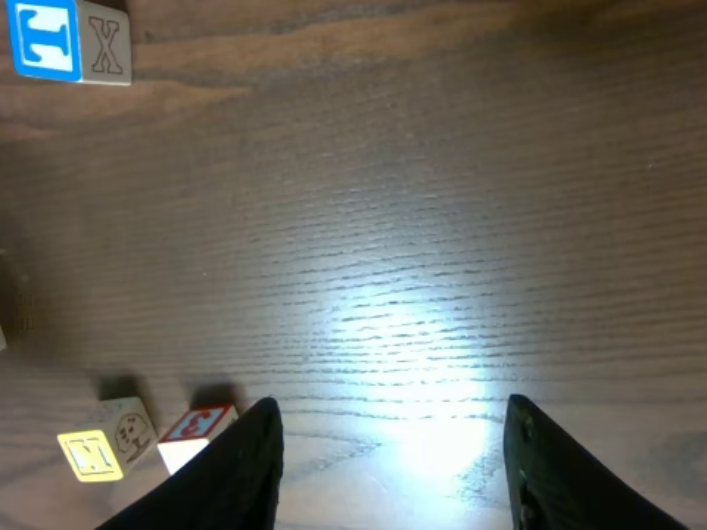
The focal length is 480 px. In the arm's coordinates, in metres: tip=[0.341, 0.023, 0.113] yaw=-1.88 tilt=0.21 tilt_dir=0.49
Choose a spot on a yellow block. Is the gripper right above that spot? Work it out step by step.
Yellow block: pixel (90, 457)
Going straight down, the gripper lands at: (430, 264)
Gap right in the picture ≈ -0.173 m
Gap up in the picture ≈ -0.107 m
Picture right, in the arm's axes = (cos(yaw), sin(yaw)) = (cos(-1.88), sin(-1.88)) = (-0.304, -0.953)
Picture up, in the arm's axes = (-sin(yaw), cos(yaw)) = (0.953, -0.304)
Move = gap right * picture right + gap up * picture up = -0.173 * (-0.304, -0.953) + (-0.107) * (0.953, -0.304) = (-0.049, 0.197) m
Target = tip + move = (0.341, 0.023) + (-0.049, 0.197) = (0.292, 0.220) m
Distance to move = sqrt((-0.049)^2 + 0.197^2) = 0.203 m
Lined up (within 0.02 m)? 0.203 >= 0.02, so no
